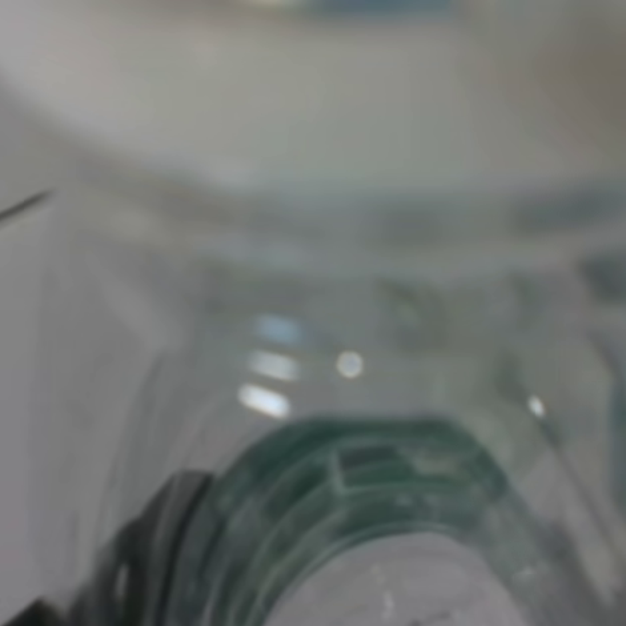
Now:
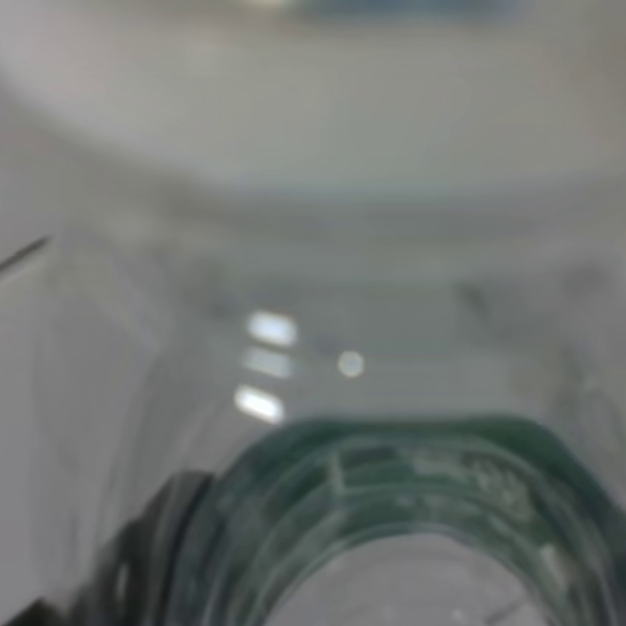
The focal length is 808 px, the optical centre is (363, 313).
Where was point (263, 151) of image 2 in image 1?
[209, 155]
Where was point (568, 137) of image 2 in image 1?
[509, 172]
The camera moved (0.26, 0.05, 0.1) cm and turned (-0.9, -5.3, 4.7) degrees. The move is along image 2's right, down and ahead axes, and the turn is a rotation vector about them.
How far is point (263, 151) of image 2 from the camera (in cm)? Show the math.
Same point in image 1: (209, 155)
Lens distortion: small
With the camera's turn undone = (209, 155) rotated by (0.9, 5.3, -4.7) degrees = (272, 154)
Parallax in x = 272 - 263 = 9 px, too small to triangulate
Depth ≈ 23.4 cm
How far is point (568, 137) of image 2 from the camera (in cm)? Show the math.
Same point in image 1: (509, 172)
Lens distortion: small
With the camera's turn undone = (509, 172) rotated by (0.9, 5.3, -4.7) degrees = (575, 141)
Parallax in x = 575 - 568 = 7 px, too small to triangulate
Depth ≈ 23.9 cm
